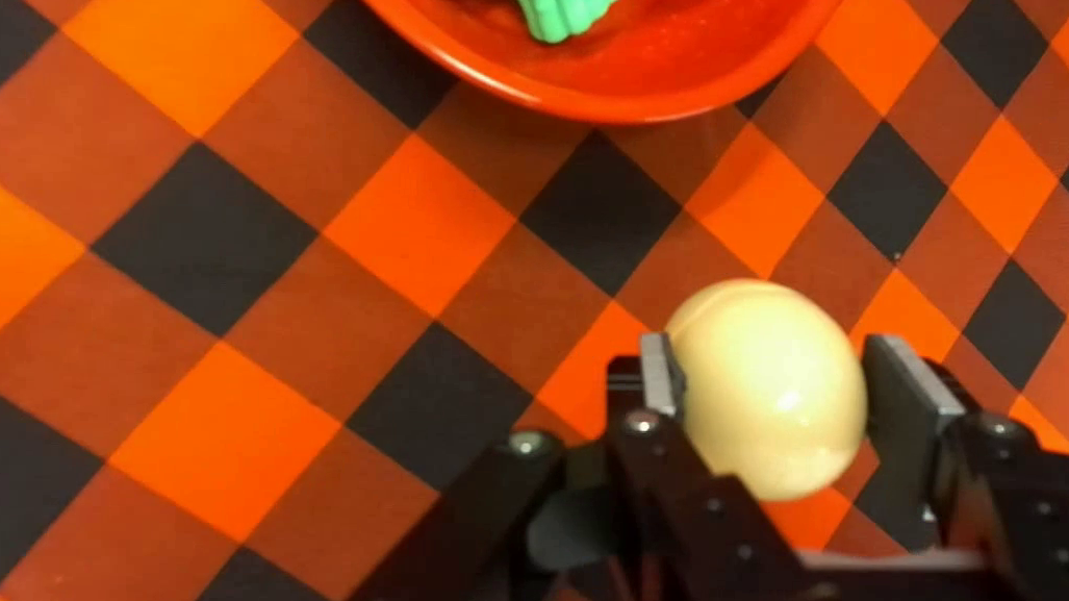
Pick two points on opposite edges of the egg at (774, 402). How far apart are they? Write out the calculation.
Physical size ≈ 4.7 cm
Edges: (750, 280), (793, 499)
Apparent size = √((793 - 750)² + (499 - 280)²) = 223 px
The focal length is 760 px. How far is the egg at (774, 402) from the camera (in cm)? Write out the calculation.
Depth = focal length · physical size / apparent size = 760 · 4.7 / 223 = 16.0 cm
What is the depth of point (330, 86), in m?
0.22
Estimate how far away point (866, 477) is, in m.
0.28
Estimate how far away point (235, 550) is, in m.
0.21
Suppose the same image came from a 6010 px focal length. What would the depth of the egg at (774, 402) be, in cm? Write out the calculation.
Depth = focal length · physical size / apparent size = 6010 · 4.7 / 223 = 126.7 cm
